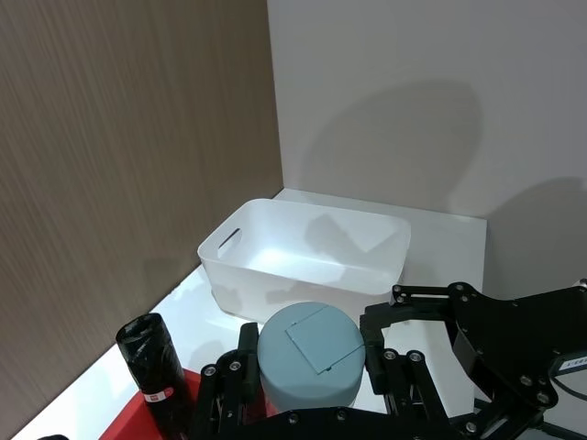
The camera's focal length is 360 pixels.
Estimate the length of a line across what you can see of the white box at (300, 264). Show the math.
Real size ~ 33.6 cm
Edges: (198, 252), (399, 277)
Size in the image = sqrt((399 - 198)**2 + (277 - 252)**2) = 203 px
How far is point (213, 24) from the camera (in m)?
0.620
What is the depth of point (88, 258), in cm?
49.1
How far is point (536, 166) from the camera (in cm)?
67.4
